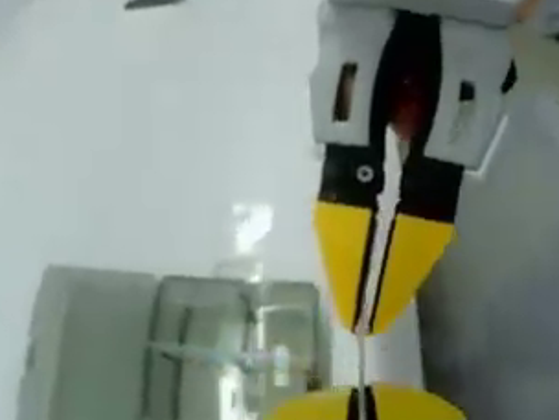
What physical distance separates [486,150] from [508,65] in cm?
3.5

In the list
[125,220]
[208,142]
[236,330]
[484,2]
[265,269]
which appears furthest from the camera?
[208,142]

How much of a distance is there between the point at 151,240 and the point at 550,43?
8.477 ft

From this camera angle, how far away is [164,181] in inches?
15.18

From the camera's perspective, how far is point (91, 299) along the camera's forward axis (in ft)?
1.002

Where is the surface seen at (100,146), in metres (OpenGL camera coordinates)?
(-0.214, 0.074, -0.424)

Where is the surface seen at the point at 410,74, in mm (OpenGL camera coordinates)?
(56, 60, -157)

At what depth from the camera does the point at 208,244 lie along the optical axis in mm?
343

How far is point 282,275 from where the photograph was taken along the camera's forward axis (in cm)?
32.2

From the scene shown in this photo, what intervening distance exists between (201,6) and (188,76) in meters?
0.204

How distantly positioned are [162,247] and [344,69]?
0.842ft

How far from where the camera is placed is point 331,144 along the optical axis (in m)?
0.143

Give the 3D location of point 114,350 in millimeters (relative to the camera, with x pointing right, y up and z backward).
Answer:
(-136, -109, -279)

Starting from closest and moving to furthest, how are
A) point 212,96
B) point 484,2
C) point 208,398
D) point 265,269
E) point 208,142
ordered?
point 484,2 < point 208,398 < point 265,269 < point 208,142 < point 212,96

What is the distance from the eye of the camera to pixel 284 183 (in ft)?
1.224

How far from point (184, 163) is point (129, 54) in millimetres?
260

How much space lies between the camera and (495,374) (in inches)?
9.66

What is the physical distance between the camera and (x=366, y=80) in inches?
5.46

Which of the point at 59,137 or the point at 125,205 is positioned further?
the point at 59,137

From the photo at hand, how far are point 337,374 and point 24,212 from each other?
0.375 meters

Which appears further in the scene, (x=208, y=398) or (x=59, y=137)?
(x=59, y=137)

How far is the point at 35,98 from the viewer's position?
0.499 metres

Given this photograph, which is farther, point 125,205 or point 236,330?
point 125,205
